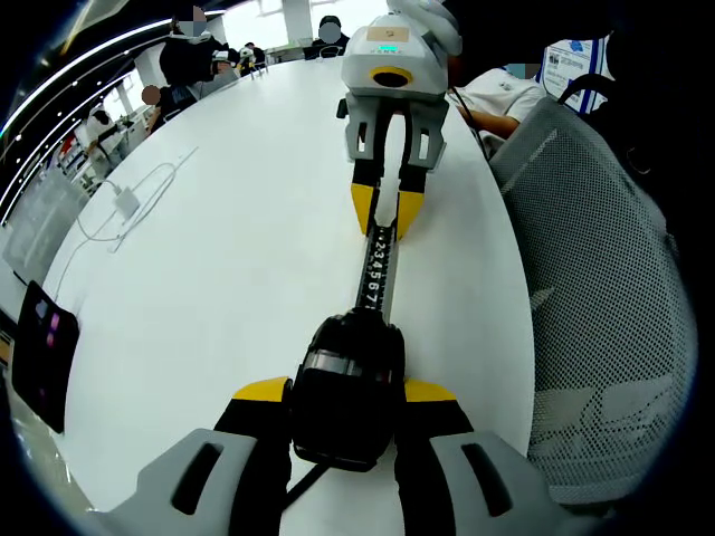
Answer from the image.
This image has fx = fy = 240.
Identify whichever of the point at (506, 403) and the point at (172, 305) lies farther from the camera.
I'd go with the point at (172, 305).
What distance separates the point at (492, 261) from the camera (cm)?
Close to 20.8 centimetres.
Give me the depth of the point at (312, 273). I need it in cm.
It's about 21.1 centimetres away.
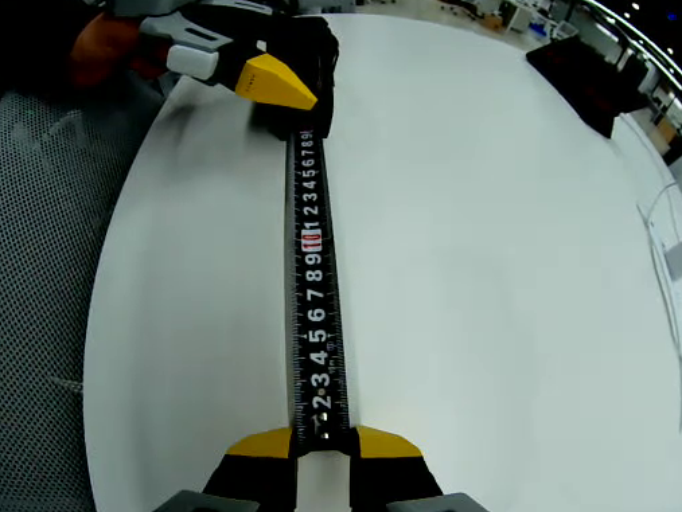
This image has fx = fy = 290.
Identify whichever of the point at (371, 432) and the point at (137, 348) lies farther from the camera.
I'd go with the point at (137, 348).
What distance separates the point at (257, 509) from the camera (cm)?
Close to 4.3 centimetres.
Give me the depth of the point at (471, 299). I need it in cm.
It's about 14.7 centimetres away.
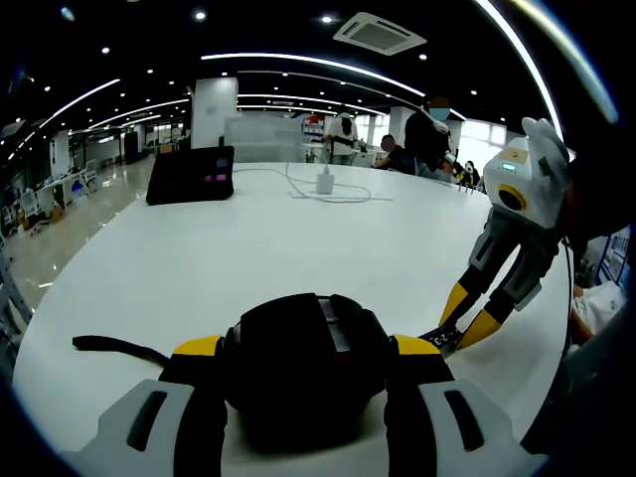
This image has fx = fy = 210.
Identify whichever of the point at (346, 104) and the point at (396, 185) lies farther from the camera.
I'd go with the point at (346, 104).
What distance separates the point at (439, 219) from the camera (cm)?
Close to 50.4 centimetres.
Give me the depth of the point at (355, 206). I need it in cm.
It's about 49.9 centimetres away.
